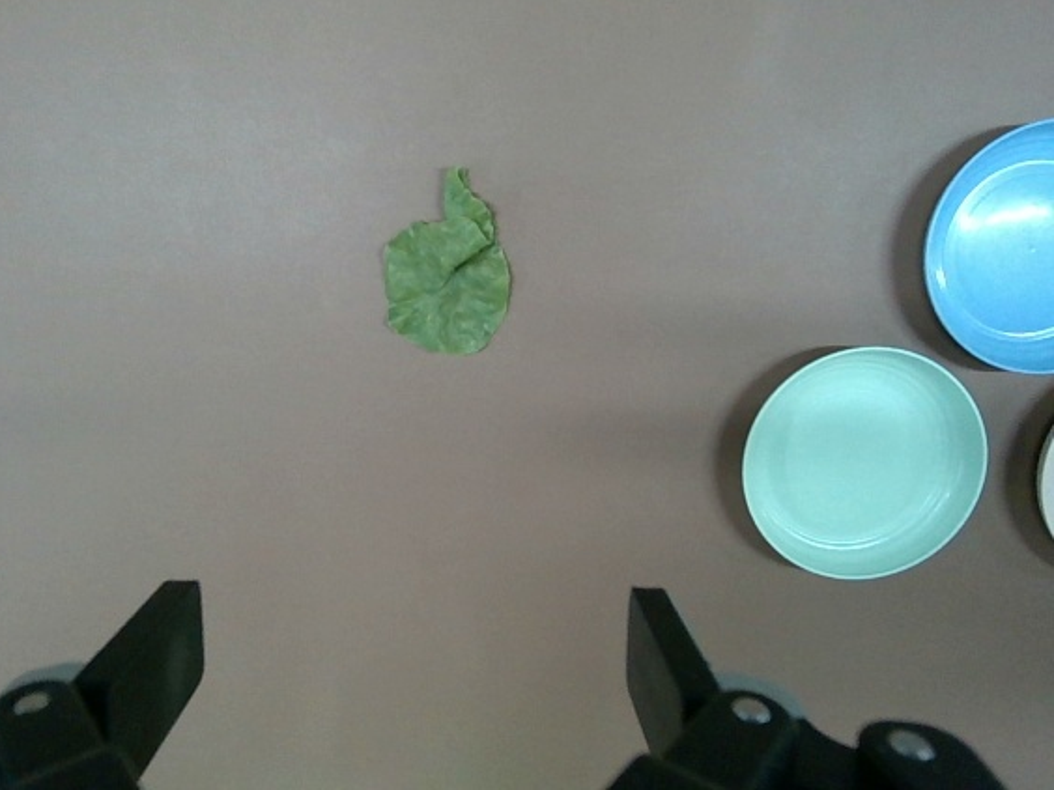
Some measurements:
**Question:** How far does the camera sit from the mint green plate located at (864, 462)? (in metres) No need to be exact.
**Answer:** 0.60 metres

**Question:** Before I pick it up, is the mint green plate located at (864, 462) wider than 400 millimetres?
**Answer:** no

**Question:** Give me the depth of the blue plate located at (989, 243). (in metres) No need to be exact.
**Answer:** 0.58 metres

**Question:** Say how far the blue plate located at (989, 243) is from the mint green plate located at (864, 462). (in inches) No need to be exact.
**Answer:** 8 inches

